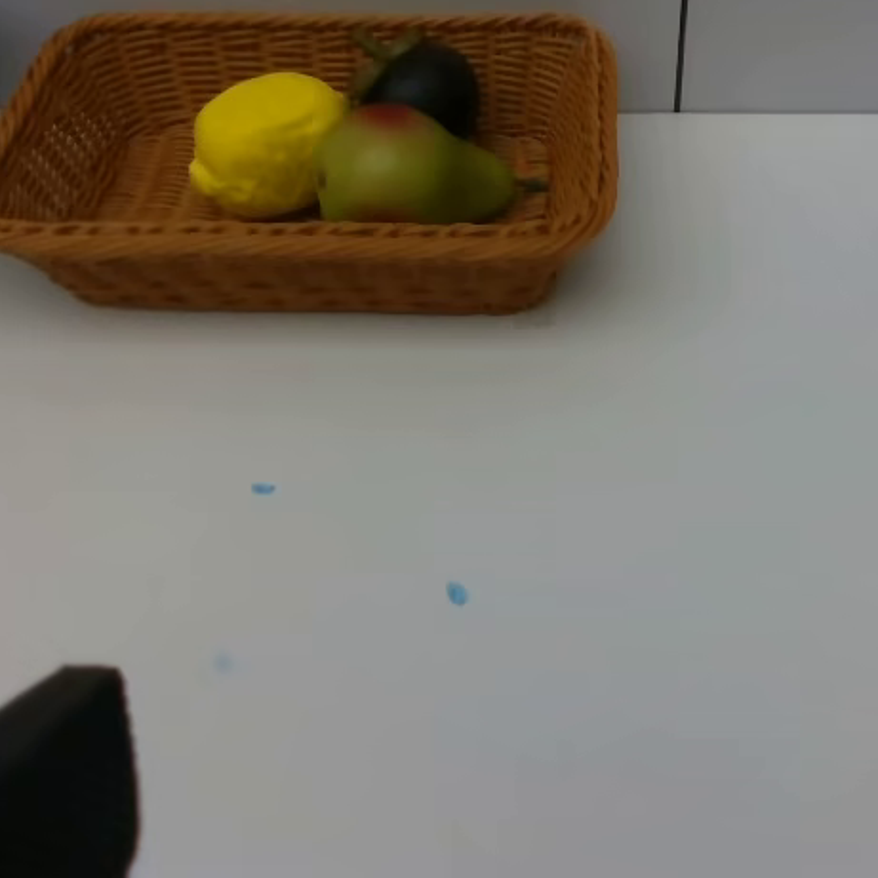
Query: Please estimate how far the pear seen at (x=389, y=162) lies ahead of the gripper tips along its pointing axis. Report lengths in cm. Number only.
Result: 42
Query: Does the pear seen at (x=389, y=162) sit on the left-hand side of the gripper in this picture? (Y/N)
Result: Y
